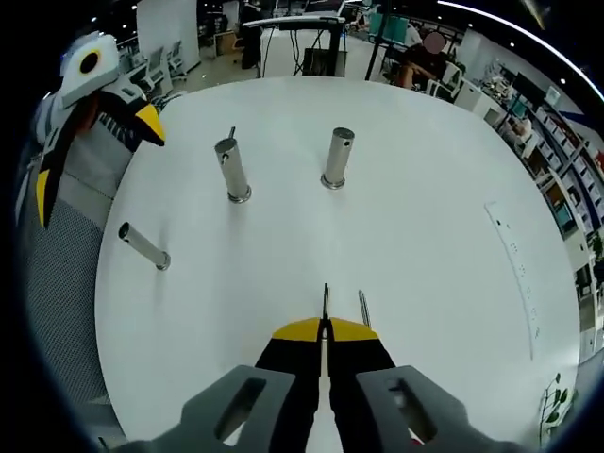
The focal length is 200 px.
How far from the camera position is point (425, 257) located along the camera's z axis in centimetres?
18.3

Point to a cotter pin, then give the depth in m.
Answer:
(327, 298), 0.153 m

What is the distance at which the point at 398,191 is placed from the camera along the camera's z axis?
222 mm

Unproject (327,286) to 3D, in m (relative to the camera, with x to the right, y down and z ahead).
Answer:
(0.011, 0.046, 0.160)

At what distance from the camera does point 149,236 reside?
0.160 m

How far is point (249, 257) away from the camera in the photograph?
165 mm

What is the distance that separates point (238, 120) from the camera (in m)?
0.268

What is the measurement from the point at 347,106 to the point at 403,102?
0.623 feet

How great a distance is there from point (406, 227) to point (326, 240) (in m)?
0.089

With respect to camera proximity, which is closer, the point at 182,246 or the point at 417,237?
the point at 182,246

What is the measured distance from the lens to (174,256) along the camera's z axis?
0.507ft

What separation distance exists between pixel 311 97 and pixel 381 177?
0.233 metres

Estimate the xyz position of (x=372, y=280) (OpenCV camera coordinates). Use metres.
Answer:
(0.050, 0.043, 0.166)

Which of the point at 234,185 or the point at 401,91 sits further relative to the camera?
the point at 401,91

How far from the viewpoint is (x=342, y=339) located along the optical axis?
0.086 metres

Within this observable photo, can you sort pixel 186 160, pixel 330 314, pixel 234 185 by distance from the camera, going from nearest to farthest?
pixel 330 314, pixel 234 185, pixel 186 160

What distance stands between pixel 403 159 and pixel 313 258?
201 mm

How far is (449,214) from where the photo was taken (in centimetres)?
21.6

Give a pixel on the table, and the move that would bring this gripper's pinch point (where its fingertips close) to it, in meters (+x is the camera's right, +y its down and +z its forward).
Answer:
[453, 170], offset (0.231, -0.165, 0.143)
